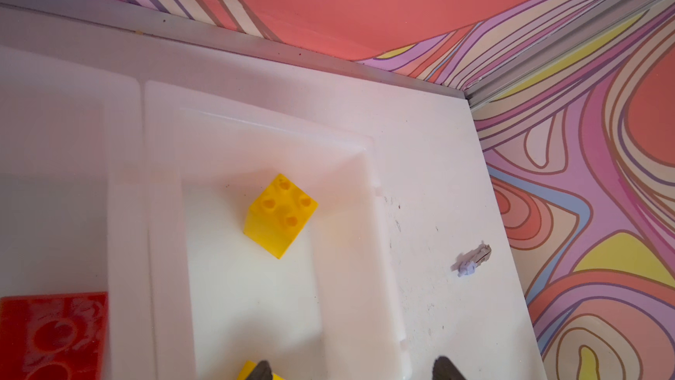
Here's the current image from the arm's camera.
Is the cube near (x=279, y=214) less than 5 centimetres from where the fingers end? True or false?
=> False
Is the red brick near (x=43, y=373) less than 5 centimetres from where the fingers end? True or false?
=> False
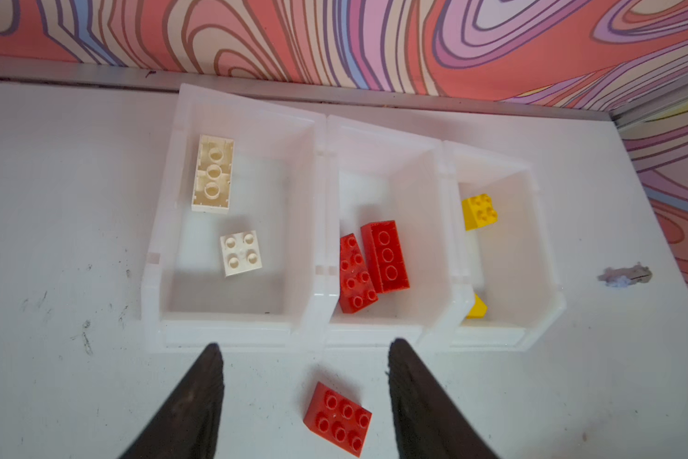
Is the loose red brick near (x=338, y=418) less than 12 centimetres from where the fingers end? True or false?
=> False
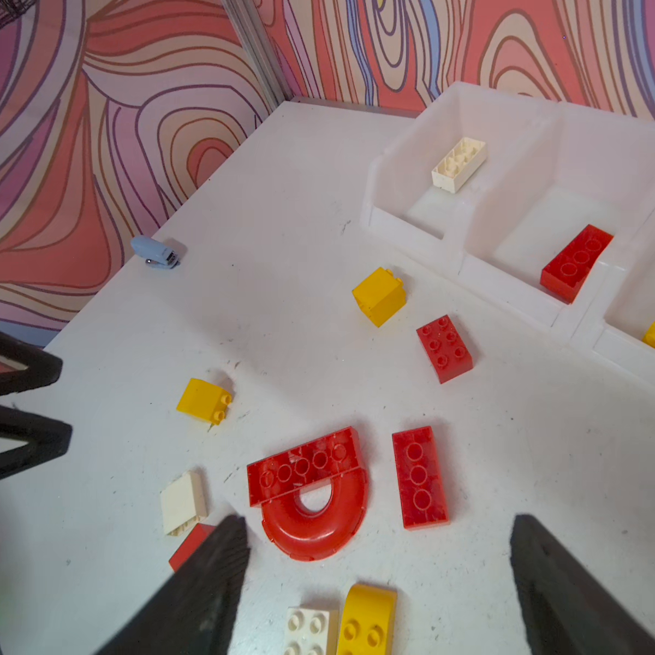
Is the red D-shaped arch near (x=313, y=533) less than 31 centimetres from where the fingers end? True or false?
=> True
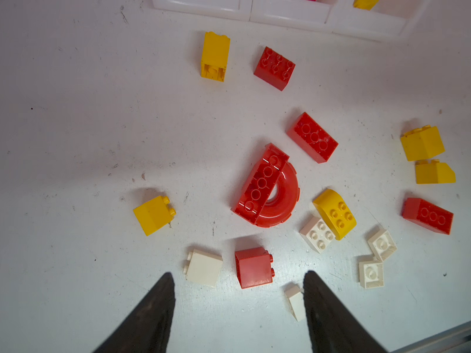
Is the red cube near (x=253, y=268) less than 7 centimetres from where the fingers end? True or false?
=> False
